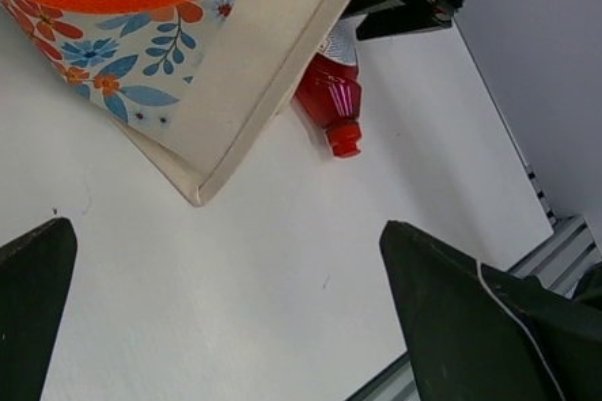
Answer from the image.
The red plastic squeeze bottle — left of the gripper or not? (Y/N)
N
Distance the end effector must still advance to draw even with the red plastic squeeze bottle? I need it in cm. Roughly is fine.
27 cm
